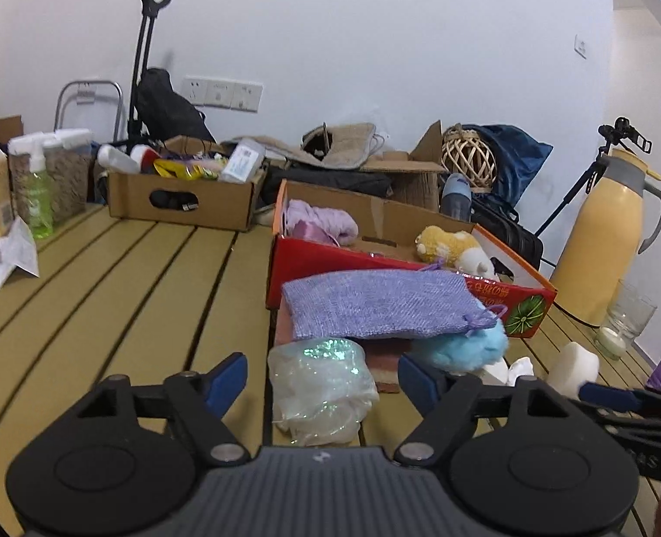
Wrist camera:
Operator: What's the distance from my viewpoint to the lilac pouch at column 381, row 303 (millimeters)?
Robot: 201
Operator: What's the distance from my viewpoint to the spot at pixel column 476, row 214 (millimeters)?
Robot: 670
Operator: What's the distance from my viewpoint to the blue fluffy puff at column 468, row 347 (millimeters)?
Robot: 204
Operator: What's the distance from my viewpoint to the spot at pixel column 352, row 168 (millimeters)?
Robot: 542
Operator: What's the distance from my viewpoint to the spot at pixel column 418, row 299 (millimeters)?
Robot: 209
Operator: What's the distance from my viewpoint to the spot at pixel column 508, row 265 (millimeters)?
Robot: 414
